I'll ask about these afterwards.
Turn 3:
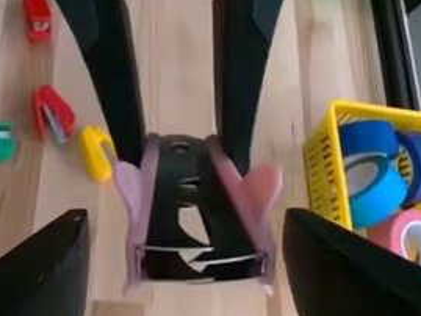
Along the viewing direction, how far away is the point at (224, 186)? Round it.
12 cm.

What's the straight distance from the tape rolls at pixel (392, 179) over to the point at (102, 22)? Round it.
32 cm.

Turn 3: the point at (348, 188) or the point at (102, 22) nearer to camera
The point at (102, 22).

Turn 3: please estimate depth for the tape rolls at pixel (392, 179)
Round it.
40 cm.

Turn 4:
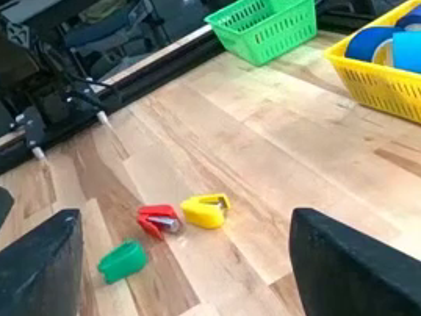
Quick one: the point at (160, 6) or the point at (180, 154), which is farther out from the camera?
The point at (160, 6).

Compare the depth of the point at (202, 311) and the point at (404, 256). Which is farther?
The point at (202, 311).

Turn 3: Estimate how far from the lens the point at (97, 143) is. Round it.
36 cm.

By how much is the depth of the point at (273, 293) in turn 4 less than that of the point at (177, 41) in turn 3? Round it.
10 cm.

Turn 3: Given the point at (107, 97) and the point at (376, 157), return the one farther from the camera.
The point at (376, 157).

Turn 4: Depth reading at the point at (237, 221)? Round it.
42 cm.

